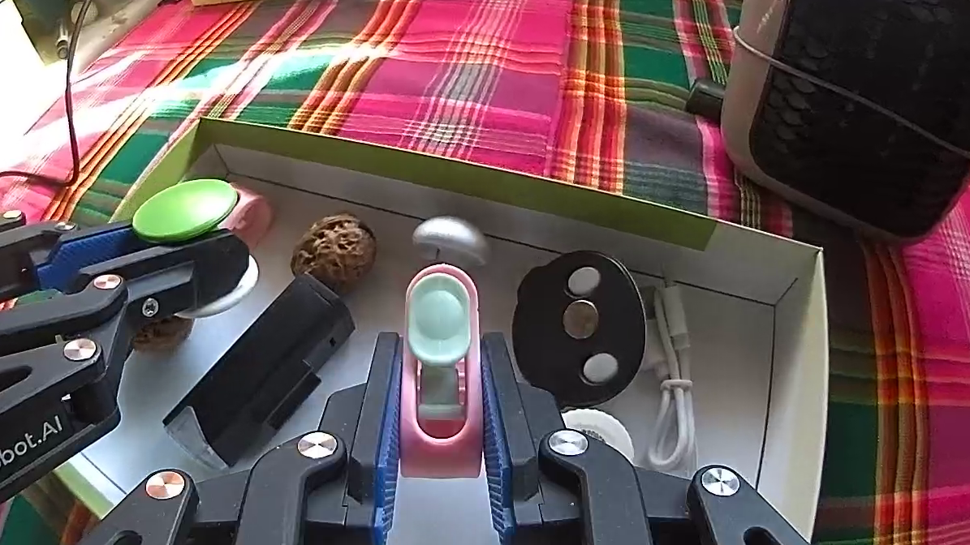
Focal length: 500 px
### So to get the pink clip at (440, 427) to the plaid cloth at (566, 65), are we moving it closer to the camera or farther from the camera?
farther

### Does the width of the pink clip fall short of 0.28 inches?
no

### If someone slid the green knob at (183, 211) over to the pink clip, would it travel up or down in the frame?
down

### Which is true of the plaid cloth at (566, 65) compared with the green knob: it is farther from the camera, or it is closer to the camera?
farther

### Relative to the green knob, tell me if the plaid cloth at (566, 65) is right or left in the image.
right

### Horizontal direction for moving the green knob to the pink clip? (left/right)
right

### Does the pink clip need to move down or up in the image so that it reaches the plaid cloth at (566, 65)?
up

